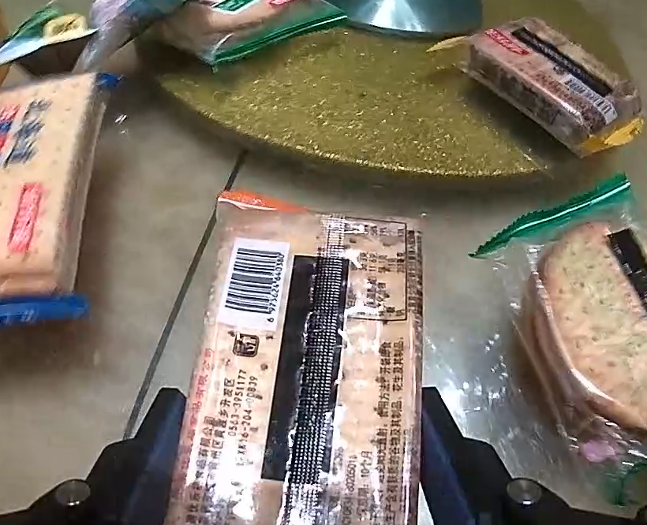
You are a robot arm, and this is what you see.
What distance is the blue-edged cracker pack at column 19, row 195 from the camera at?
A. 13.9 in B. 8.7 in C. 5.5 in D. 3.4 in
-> C. 5.5 in
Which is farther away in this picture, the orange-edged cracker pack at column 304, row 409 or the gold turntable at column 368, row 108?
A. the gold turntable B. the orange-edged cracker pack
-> A. the gold turntable
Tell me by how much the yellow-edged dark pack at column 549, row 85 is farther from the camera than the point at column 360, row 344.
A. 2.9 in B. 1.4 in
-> A. 2.9 in
